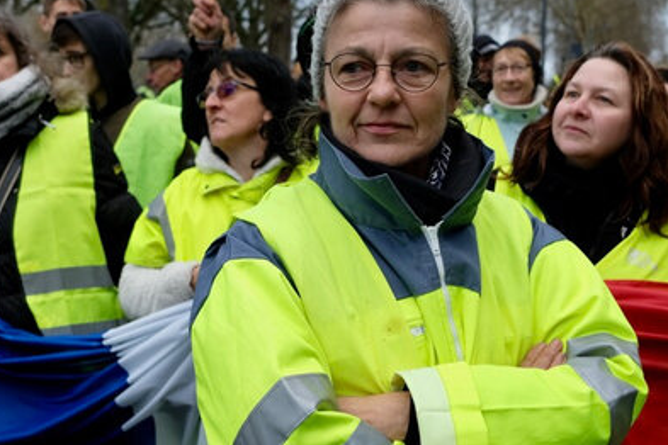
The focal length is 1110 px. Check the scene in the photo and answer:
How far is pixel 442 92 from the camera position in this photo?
194 cm

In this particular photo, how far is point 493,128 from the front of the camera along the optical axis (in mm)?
5291

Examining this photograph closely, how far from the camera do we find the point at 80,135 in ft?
11.9

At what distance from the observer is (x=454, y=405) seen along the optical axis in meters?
1.63

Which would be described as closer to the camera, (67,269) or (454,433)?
(454,433)

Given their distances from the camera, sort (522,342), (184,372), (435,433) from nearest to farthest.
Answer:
(435,433) < (522,342) < (184,372)

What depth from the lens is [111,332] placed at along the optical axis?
9.88 ft

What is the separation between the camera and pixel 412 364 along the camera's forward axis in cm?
179

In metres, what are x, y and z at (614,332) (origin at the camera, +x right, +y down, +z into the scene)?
(0.49, 0.19, 1.94)

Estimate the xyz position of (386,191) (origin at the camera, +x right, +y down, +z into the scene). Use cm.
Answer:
(8, -5, 179)

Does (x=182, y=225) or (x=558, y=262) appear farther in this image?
(x=182, y=225)

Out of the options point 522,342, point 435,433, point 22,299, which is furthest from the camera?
point 22,299

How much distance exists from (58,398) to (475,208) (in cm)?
164

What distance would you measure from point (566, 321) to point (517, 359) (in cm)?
11

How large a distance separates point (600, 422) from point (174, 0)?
26185mm

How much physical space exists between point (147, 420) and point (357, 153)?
58.7 inches

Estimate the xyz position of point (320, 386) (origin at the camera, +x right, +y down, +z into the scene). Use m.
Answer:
(-0.02, 0.25, 1.66)

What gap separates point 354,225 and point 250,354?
322 mm

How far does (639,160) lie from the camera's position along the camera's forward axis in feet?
9.79

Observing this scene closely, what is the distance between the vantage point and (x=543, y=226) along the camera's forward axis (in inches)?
83.2

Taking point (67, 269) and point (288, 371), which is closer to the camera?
point (288, 371)

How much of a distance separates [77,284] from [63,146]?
0.45m

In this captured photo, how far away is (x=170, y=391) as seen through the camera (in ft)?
9.49
